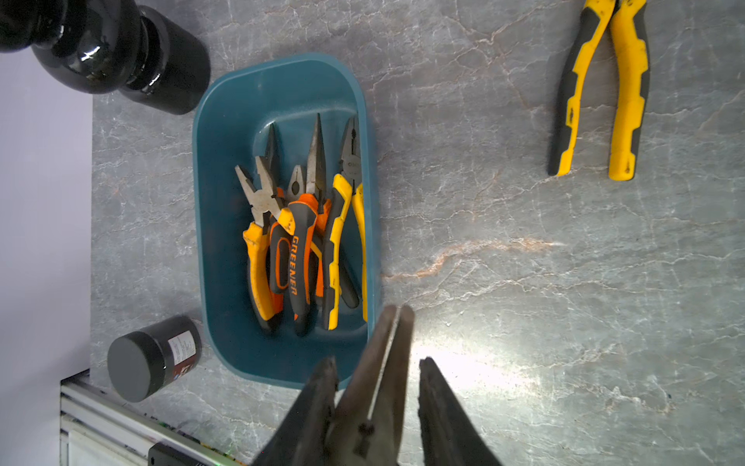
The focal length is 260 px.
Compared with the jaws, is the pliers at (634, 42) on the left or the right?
I'm going with right.
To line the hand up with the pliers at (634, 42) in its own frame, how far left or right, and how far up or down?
The gripper should go 17.9 centimetres to the right and 11.3 centimetres up.
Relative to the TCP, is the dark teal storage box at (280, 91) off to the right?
no
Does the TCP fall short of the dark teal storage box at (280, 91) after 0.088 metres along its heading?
yes
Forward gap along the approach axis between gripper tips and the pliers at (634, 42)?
15.3 centimetres or so.
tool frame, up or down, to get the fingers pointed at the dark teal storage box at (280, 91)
The gripper should go up.
